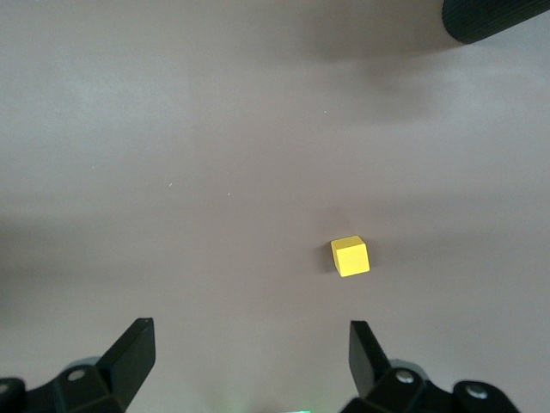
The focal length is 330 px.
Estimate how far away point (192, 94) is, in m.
0.532
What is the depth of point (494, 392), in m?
0.096
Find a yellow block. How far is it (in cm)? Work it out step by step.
Location: (350, 254)
Opposite edges: (347, 238), (354, 274)
Apparent size = √((354 − 347)² + (274 − 238)²) = 37 px
Real size ≈ 6.3 cm
Distance from the camera = focal length × real size ÷ apparent size = 330 × 6.3 ÷ 37 = 56.2 cm
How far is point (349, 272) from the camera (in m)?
0.551
